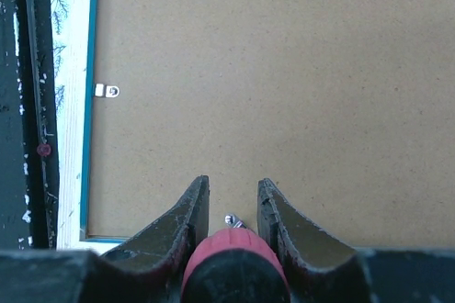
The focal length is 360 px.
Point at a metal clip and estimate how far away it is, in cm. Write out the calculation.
Pixel: (104, 90)
Opposite edges: (95, 90), (119, 92)
Size in pixels = √((119 - 95)² + (92 - 90)²) = 24 px
Real size ≈ 1.6 cm
Distance from the camera = focal length × real size / size in pixels = 360 × 1.6 / 24 = 24.0 cm
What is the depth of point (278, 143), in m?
0.226
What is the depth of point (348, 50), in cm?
22.4
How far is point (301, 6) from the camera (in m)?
0.229
